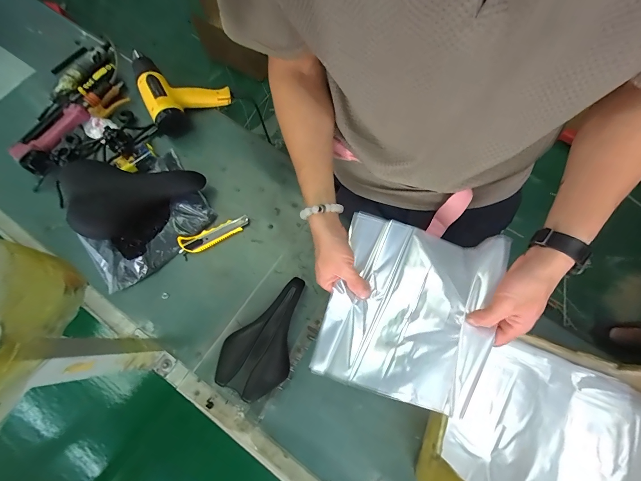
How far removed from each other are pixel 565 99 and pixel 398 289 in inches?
11.30

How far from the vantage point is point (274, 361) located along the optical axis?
57.4 cm

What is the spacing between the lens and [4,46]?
1031mm

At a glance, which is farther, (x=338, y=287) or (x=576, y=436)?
(x=576, y=436)

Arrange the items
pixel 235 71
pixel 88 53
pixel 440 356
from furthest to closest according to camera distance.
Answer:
pixel 235 71 > pixel 88 53 > pixel 440 356

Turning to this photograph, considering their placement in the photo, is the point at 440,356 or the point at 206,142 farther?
the point at 206,142

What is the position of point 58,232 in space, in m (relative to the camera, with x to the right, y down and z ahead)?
(-0.591, -0.019, 0.697)

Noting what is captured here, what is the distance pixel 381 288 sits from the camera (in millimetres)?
462

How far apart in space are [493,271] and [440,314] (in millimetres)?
96

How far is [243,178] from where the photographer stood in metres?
0.743

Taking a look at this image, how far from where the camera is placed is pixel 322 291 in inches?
25.53

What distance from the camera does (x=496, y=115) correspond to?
318 mm

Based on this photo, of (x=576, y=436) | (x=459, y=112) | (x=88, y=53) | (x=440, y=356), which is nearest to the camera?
(x=459, y=112)

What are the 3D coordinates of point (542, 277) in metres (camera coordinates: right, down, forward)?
(0.258, 0.043, 0.359)

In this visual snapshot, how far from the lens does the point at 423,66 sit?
28.9 cm

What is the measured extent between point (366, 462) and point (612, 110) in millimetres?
631

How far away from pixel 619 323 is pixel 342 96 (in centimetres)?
163.8

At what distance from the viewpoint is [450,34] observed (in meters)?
0.251

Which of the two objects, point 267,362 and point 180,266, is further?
point 180,266

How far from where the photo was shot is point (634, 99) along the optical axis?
13.03 inches

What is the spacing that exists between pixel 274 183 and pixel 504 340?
550 millimetres

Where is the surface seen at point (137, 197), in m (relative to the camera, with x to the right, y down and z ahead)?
(-0.377, -0.088, 0.637)

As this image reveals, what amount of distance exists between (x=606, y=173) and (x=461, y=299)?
219mm
